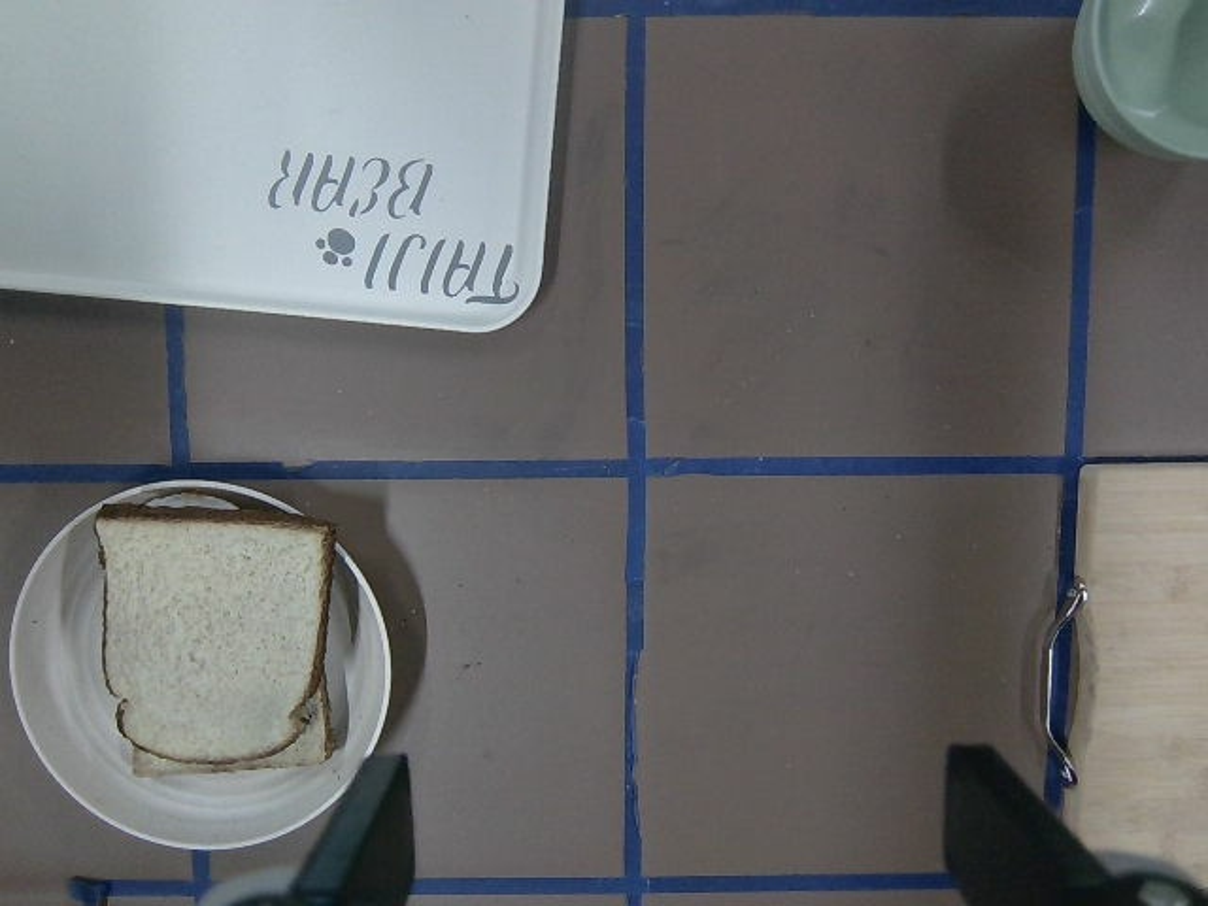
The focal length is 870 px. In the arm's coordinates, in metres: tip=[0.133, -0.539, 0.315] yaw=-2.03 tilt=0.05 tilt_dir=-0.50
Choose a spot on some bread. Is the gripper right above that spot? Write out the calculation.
Bread: at (216, 593)
Going straight down, the gripper lands at: (631, 534)
Offset right in the picture ≈ -0.211 m
Offset up in the picture ≈ -0.021 m
Picture right, in the arm's axes = (cos(yaw), sin(yaw)) = (cos(-2.03), sin(-2.03)) = (-0.443, -0.896)
Picture up, in the arm's axes = (-sin(yaw), cos(yaw)) = (0.896, -0.443)
Move = offset right × picture right + offset up × picture up = -0.211 × (-0.443, -0.896) + (-0.021) × (0.896, -0.443) = (0.075, 0.198) m
Target = tip + move = (0.133, -0.539) + (0.075, 0.198) = (0.208, -0.341) m
Length of the move = √(0.075² + 0.198²) = 0.212 m
Lined up (within 0.02 m)? 0.212 ≥ 0.02, so no
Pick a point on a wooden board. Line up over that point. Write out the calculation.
Wooden board: at (1139, 801)
Going straight down, the gripper lands at: (631, 534)
Offset right in the picture ≈ 0.279 m
Offset up in the picture ≈ -0.154 m
Picture right, in the arm's axes = (cos(yaw), sin(yaw)) = (cos(-2.03), sin(-2.03)) = (-0.443, -0.896)
Picture up, in the arm's axes = (-sin(yaw), cos(yaw)) = (0.896, -0.443)
Move = offset right × picture right + offset up × picture up = 0.279 × (-0.443, -0.896) + (-0.154) × (0.896, -0.443) = (-0.262, -0.182) m
Target = tip + move = (0.133, -0.539) + (-0.262, -0.182) = (-0.129, -0.721) m
Length of the move = √((-0.262)² + (-0.182)²) = 0.319 m
Lined up already (within 0.02 m)? 0.319 ≥ 0.02, so no
